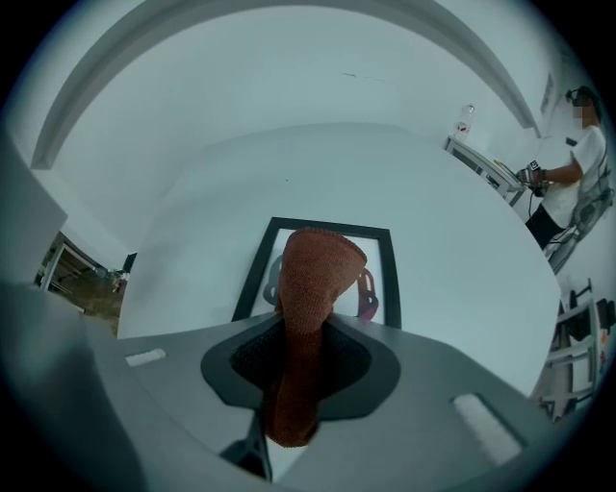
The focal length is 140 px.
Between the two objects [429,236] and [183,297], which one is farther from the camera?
[429,236]

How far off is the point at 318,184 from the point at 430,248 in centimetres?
22.1

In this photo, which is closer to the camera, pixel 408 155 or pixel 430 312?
pixel 430 312

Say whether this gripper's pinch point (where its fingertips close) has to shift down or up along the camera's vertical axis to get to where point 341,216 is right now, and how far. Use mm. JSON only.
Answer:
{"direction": "up", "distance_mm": 92}

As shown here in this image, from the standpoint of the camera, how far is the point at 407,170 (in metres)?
0.301

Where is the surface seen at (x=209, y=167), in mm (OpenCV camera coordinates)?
(-293, -225, 359)

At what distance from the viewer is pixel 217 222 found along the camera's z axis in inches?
8.63

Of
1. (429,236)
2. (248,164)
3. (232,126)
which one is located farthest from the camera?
(232,126)

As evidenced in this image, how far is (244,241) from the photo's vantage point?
193mm

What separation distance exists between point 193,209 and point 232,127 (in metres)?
0.543

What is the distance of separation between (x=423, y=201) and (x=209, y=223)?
39.9cm

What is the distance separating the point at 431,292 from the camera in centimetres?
14.5

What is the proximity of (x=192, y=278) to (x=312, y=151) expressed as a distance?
39.6 centimetres

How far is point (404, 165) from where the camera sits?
31.6 centimetres

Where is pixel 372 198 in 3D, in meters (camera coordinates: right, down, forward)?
(0.114, -0.078, 0.238)

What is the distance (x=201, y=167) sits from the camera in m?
0.369

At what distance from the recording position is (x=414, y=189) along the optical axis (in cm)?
25.6

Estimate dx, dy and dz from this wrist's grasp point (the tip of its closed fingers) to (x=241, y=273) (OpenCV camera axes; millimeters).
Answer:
(-74, -15, 61)

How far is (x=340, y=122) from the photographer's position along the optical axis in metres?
0.594

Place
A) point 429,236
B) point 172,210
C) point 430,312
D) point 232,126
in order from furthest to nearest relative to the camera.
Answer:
point 232,126 > point 172,210 > point 429,236 > point 430,312

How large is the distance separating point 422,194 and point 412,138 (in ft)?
1.600

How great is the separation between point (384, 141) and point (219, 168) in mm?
544

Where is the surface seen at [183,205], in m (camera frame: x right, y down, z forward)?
(-0.274, -0.083, 0.260)

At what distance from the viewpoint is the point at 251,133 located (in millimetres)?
551

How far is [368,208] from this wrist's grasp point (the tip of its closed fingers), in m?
0.194

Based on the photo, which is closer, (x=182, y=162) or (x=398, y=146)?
(x=398, y=146)

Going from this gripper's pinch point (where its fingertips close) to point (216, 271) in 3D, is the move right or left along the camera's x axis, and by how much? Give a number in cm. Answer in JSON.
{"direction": "left", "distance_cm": 11.1}
